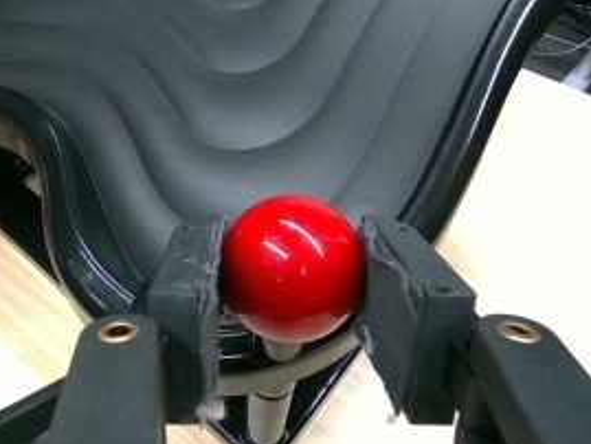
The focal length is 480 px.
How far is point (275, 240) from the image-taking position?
0.301ft

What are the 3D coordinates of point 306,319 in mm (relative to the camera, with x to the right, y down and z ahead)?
(2, 19, 91)

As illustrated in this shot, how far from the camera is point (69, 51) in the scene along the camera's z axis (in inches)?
7.77

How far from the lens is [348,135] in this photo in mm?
163

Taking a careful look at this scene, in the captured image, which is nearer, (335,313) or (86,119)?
(335,313)

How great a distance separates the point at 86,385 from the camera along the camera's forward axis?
5.7 centimetres

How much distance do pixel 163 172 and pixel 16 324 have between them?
5.21 inches

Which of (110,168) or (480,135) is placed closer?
(480,135)

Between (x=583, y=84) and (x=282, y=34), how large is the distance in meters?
1.64

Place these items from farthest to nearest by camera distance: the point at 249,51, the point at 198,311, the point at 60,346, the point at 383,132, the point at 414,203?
the point at 60,346
the point at 249,51
the point at 383,132
the point at 414,203
the point at 198,311

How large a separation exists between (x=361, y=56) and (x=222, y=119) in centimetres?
5.3

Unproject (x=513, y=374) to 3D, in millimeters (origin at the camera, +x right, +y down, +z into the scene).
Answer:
(27, 19, 63)

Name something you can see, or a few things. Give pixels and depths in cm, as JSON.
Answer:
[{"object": "red ball", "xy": [291, 267], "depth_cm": 8.9}]

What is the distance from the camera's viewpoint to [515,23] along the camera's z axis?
144mm

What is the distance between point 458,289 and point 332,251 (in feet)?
0.08

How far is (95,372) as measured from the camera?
6.0 centimetres

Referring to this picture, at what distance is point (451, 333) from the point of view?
7.7 cm

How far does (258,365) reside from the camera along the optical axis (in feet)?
0.39
